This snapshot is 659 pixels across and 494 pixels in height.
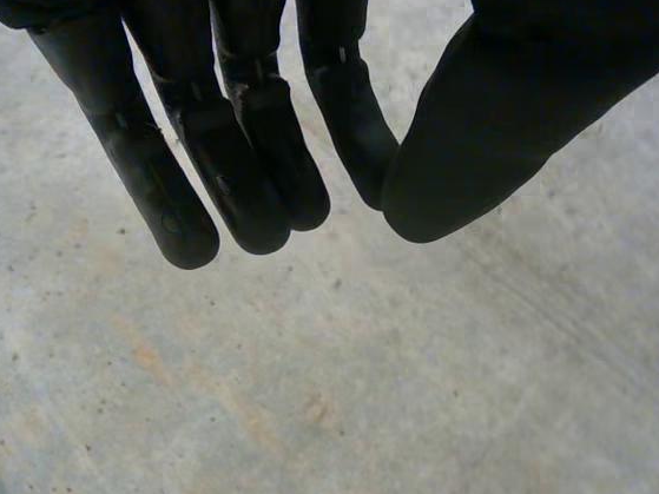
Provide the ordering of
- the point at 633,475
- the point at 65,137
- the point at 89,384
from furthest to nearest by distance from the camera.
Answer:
the point at 65,137 > the point at 89,384 > the point at 633,475

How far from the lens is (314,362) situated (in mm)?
503

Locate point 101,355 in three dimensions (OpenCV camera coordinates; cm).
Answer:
(-26.8, 12.8, 53.3)

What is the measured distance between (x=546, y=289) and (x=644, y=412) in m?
0.145

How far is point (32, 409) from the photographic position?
51.9 centimetres

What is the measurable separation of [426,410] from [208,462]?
23.5 centimetres

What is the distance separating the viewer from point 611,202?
0.534 meters

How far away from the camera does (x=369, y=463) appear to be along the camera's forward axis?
461 mm

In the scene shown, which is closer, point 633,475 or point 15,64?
point 633,475

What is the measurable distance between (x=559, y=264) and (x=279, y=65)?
1.491ft

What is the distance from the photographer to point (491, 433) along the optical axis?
46.1cm

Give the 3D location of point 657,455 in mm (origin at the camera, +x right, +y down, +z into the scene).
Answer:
(310, 198, 440)

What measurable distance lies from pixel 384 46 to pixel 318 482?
21.98 inches

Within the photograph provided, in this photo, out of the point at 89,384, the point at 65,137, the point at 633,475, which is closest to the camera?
the point at 633,475

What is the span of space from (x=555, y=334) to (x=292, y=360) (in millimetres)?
280

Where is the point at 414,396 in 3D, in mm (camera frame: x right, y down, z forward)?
(88, 156, 480)

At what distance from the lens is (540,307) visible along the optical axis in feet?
1.642

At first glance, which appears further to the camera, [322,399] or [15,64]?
[15,64]

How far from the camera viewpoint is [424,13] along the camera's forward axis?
66.4 centimetres

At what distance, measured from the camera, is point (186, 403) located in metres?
0.502

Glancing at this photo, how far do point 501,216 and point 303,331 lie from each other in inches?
10.39

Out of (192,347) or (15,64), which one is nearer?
(192,347)

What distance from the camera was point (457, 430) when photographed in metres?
0.464
